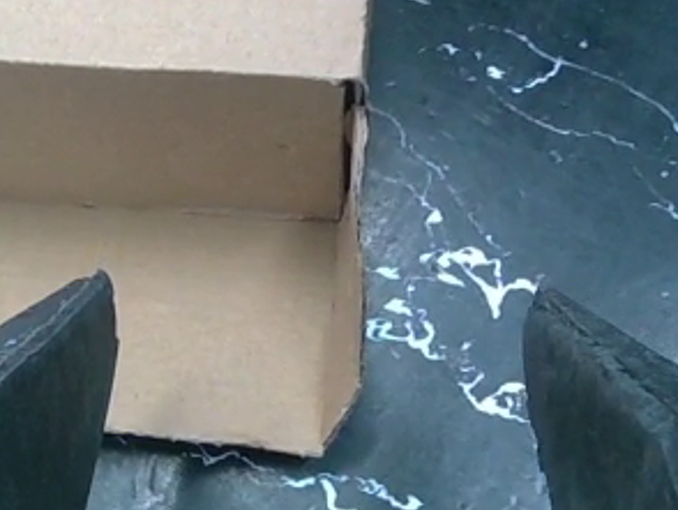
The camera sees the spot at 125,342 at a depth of 0.20m.
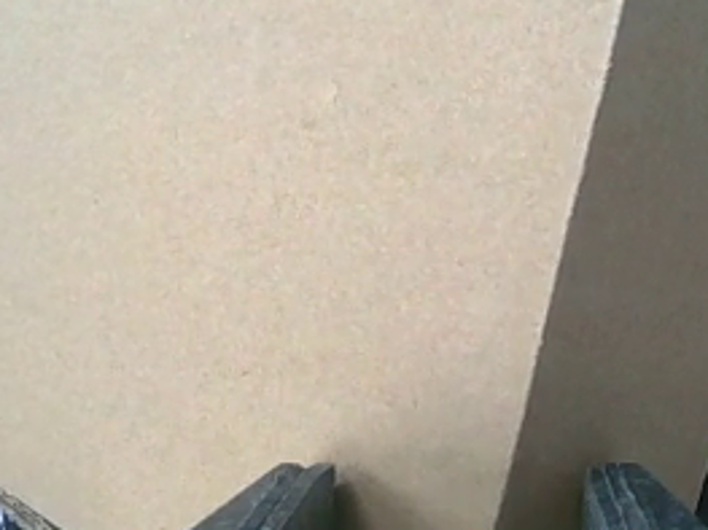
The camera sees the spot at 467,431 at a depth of 0.13m.
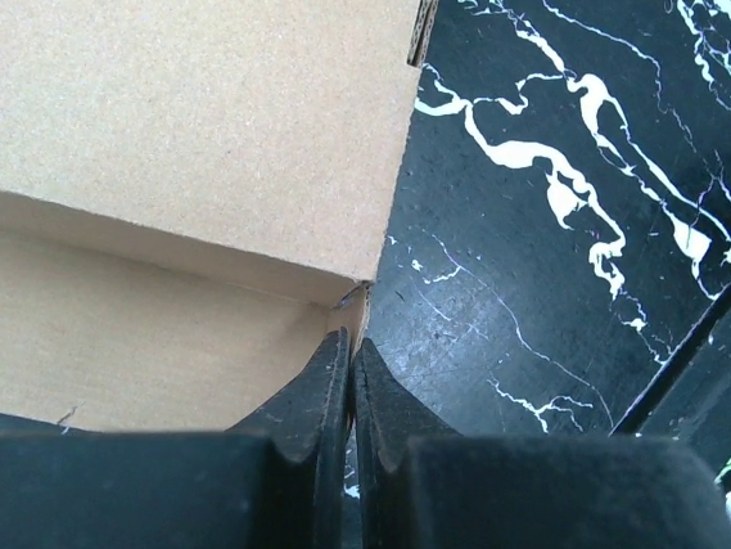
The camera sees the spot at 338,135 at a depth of 0.13m.
